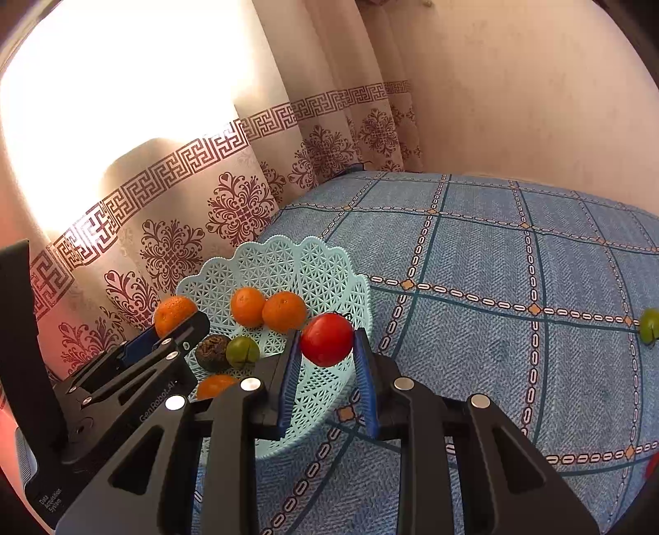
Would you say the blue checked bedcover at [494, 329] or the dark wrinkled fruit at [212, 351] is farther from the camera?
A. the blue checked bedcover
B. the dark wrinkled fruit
B
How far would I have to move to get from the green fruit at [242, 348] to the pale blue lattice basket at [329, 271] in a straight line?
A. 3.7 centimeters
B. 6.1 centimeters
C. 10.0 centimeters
C
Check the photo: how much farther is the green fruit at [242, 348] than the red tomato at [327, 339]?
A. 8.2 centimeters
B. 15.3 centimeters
A
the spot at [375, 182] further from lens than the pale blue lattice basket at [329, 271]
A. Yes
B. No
A
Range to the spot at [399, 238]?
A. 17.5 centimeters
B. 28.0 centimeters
B
